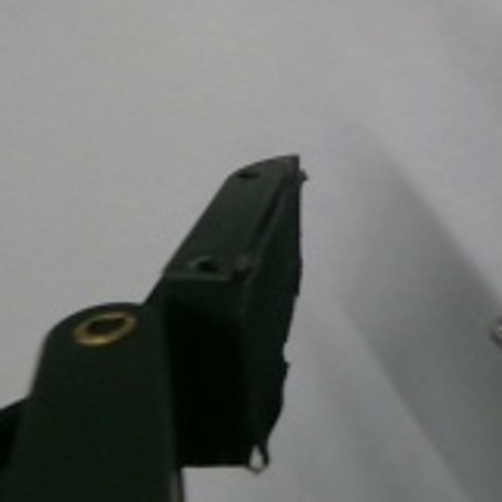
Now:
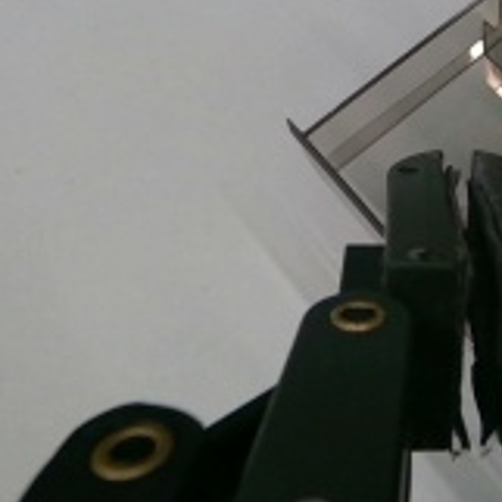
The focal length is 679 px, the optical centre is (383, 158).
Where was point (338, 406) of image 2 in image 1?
on the gripper
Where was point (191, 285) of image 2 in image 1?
out of view
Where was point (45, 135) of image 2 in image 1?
out of view
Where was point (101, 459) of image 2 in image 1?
on the gripper
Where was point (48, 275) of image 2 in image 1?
out of view
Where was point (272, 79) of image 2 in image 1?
out of view
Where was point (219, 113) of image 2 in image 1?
out of view
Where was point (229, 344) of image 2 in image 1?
out of view
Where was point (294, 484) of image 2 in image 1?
on the gripper
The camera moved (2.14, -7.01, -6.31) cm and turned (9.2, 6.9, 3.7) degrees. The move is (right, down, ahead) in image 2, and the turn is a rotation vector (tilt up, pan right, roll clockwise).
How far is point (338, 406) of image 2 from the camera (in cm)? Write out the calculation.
In image 1: it moves with the camera, so can't triangulate
Depth by eye ≈ 5.8 cm
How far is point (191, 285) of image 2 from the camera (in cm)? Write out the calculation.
In image 1: out of view, so can't triangulate
Depth by eye ≈ 22.6 cm
